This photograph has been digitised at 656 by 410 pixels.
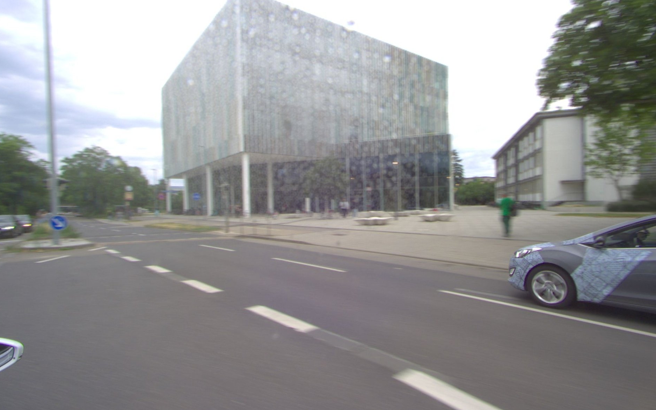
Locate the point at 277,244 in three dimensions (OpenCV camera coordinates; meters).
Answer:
(-2.30, 1.72, 15.40)

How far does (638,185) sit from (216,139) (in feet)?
165

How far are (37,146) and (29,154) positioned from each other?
13.0 metres

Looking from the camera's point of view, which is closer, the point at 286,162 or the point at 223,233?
the point at 223,233

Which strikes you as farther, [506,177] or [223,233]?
[506,177]

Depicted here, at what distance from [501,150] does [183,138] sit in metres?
62.4

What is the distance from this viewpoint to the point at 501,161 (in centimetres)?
7473

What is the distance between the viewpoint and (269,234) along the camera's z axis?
19.0 m

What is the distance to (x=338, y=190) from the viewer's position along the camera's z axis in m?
32.3

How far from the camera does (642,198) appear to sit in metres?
36.7

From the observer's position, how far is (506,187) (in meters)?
68.1

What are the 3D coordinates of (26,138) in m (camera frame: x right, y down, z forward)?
(-66.73, -14.16, 75.83)

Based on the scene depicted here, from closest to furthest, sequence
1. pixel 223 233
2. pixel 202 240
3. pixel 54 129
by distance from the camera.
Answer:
pixel 54 129 < pixel 202 240 < pixel 223 233

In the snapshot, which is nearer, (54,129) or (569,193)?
(54,129)

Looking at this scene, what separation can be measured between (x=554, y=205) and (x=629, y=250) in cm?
4349

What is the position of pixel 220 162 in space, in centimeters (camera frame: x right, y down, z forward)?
(-1647, -630, 5257)

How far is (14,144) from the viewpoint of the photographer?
213 feet

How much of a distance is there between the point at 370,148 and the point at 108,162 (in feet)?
211

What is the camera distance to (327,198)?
3267cm

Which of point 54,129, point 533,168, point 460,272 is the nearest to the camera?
point 460,272

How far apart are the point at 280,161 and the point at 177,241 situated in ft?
121

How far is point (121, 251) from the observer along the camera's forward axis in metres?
13.0

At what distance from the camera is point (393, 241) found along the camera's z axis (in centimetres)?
1462
